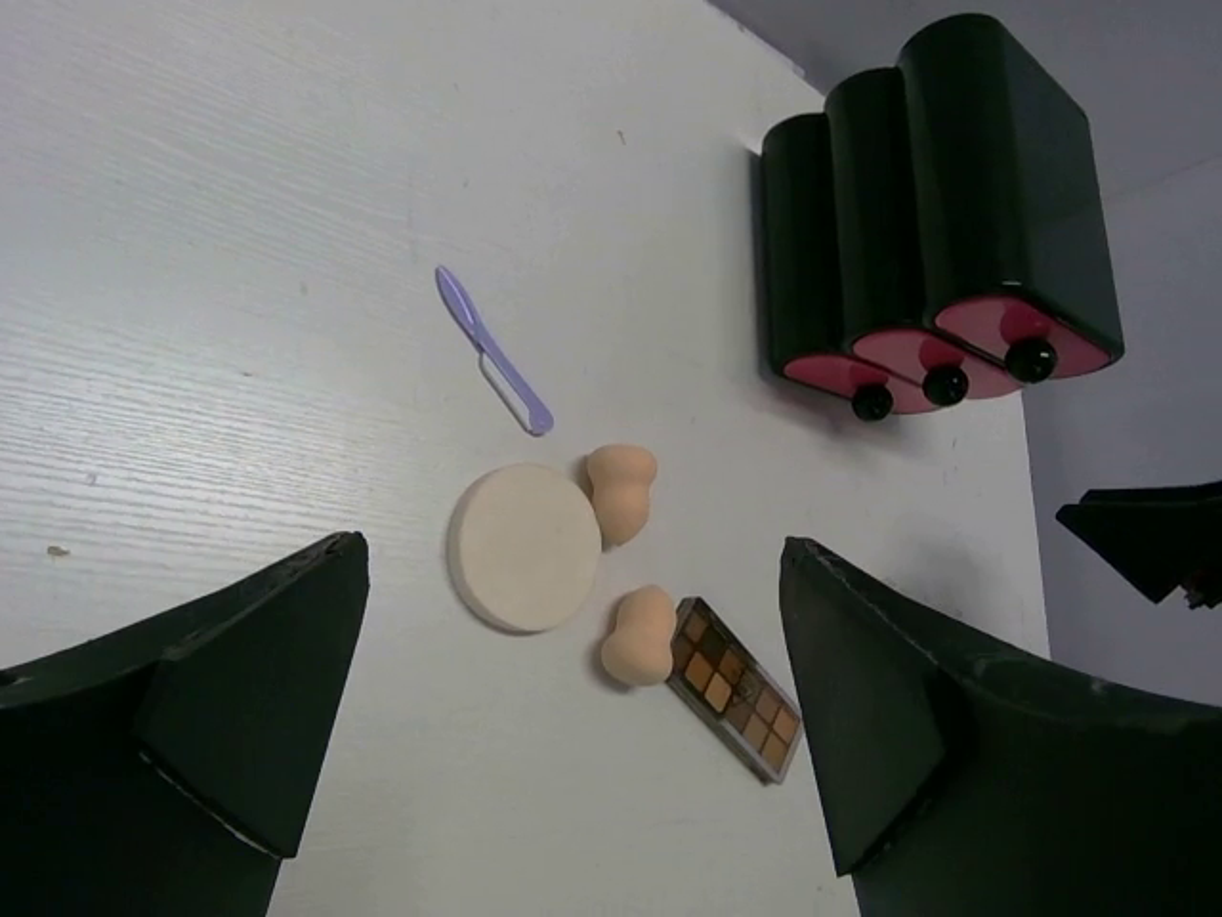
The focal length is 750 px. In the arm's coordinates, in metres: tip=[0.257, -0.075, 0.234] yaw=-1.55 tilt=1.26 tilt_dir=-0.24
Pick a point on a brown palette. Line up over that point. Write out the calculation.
Brown palette: at (718, 677)
Spot straight below the gripper: (254, 616)
Error right in the image ≈ 0.276 m
Error up in the image ≈ -0.023 m
Image right, in the arm's axes = (cos(yaw), sin(yaw)) = (cos(-1.55), sin(-1.55)) = (0.021, -1.000)
Image up, in the arm's axes = (-sin(yaw), cos(yaw)) = (1.000, 0.021)
Move = error right · image right + error up · image up = 0.276 · (0.021, -1.000) + (-0.023) · (1.000, 0.021) = (-0.017, -0.276) m
Goal = tip + move = (0.257, -0.075) + (-0.017, -0.276) = (0.240, -0.351) m
Length of the move = √((-0.017)² + (-0.276)²) = 0.277 m
Lined up before the move (within 0.02 m)? 0.277 ≥ 0.02, so no
